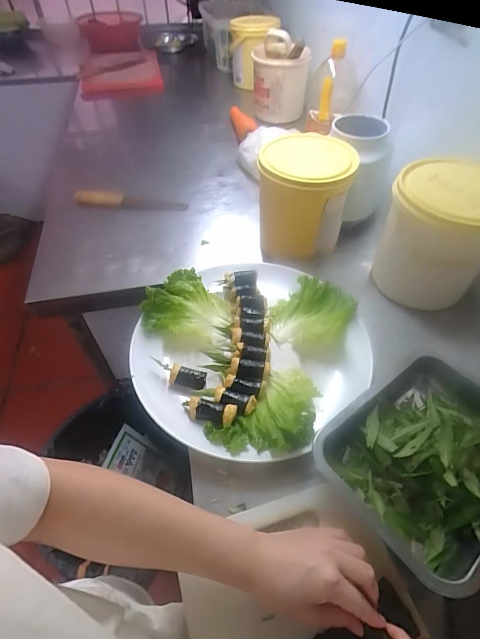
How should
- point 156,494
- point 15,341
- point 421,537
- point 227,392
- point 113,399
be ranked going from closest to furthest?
point 156,494
point 421,537
point 227,392
point 113,399
point 15,341

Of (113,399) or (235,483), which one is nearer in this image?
(235,483)

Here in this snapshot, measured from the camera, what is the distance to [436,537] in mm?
388

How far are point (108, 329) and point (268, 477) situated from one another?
0.508 metres

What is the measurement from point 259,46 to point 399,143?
52.6cm

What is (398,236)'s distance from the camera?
0.563 meters

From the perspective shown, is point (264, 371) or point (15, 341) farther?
point (15, 341)

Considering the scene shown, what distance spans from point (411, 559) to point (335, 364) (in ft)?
0.903

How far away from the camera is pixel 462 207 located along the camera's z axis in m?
0.496

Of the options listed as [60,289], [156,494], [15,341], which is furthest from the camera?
[15,341]

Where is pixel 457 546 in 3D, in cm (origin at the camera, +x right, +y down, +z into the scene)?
(22.7, 23.7, 38.1)

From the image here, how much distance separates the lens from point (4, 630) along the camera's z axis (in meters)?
0.168

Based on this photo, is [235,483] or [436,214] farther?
[436,214]

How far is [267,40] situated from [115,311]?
2.803 ft

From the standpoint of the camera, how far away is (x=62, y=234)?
816 mm

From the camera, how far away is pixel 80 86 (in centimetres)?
125.9

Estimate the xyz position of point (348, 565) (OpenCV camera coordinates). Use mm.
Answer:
(97, 220, 325)

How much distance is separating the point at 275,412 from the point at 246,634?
0.227 meters

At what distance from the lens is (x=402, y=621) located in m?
0.346

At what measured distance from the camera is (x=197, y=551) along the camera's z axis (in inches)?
12.58

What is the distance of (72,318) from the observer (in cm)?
75.4

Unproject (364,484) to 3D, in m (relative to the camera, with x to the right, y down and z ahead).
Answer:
(0.144, 0.191, 0.422)

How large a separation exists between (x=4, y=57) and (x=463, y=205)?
1.645 m
